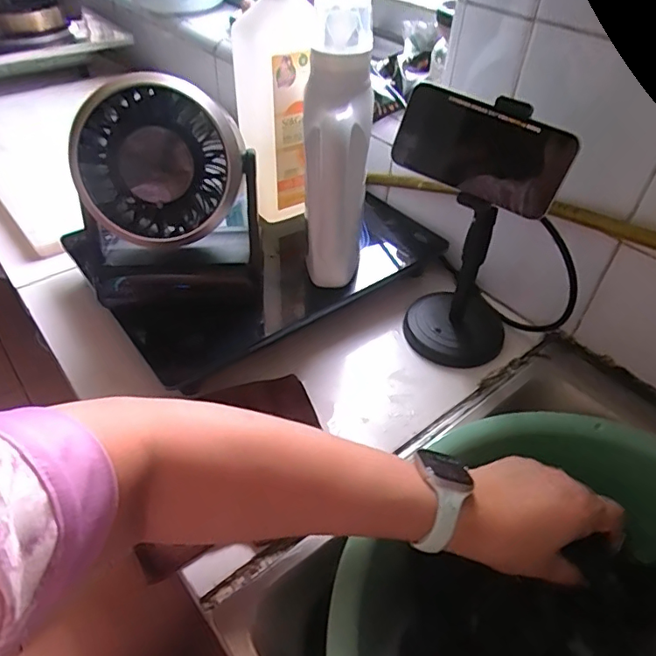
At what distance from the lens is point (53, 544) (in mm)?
225

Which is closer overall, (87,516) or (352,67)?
(87,516)

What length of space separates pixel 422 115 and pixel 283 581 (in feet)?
1.27

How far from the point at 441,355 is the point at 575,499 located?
0.22 metres

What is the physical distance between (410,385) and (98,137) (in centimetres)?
37.6

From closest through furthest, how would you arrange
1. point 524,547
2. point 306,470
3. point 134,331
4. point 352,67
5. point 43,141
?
point 306,470 < point 524,547 < point 352,67 < point 134,331 < point 43,141

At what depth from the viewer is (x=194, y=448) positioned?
0.955ft

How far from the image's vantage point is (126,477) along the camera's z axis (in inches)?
10.72

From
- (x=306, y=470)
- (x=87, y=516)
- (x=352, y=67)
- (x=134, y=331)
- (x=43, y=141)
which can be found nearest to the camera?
(x=87, y=516)

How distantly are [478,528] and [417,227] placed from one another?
396 mm

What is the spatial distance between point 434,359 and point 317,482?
270 mm

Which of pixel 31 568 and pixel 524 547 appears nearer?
pixel 31 568

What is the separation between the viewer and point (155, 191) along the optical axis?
45.3 cm

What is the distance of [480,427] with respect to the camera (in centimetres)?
47.1

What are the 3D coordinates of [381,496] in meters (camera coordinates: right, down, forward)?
(0.034, 0.106, 0.325)

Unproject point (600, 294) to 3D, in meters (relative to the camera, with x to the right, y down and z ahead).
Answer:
(0.276, -0.034, 0.521)

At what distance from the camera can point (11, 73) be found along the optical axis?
1082 millimetres

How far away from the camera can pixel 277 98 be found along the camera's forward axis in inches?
21.58

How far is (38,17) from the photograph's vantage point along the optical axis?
101.6 centimetres

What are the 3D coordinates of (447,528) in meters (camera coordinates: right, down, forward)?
(0.079, 0.133, 0.341)

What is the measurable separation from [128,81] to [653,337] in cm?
52.8

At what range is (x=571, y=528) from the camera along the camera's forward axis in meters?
0.35

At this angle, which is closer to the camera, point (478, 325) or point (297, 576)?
point (297, 576)
